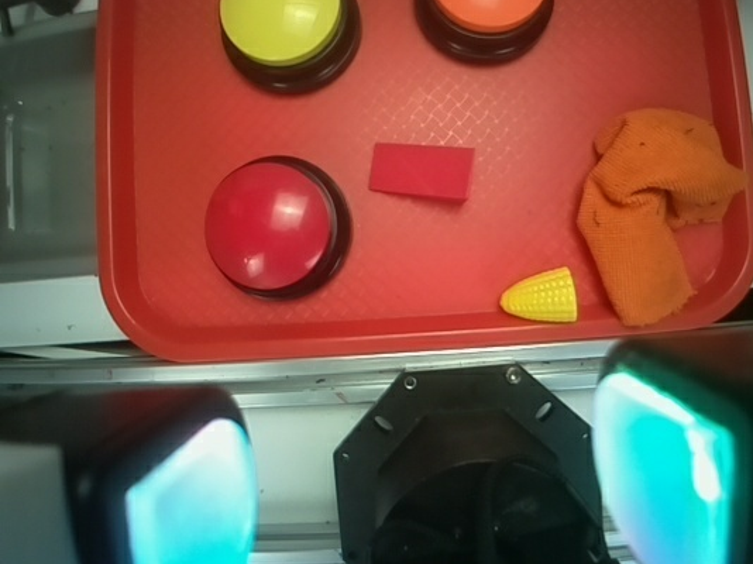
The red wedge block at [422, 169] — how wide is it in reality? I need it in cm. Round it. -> 3 cm wide.
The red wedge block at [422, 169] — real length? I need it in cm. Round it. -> Around 6 cm long.
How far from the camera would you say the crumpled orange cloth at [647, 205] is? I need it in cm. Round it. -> Estimated at 27 cm.
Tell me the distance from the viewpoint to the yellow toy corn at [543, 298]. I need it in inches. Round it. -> That's 11 in.
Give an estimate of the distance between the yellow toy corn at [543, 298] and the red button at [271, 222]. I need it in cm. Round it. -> 16 cm or so.
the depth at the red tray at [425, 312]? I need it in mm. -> The depth is 288 mm.
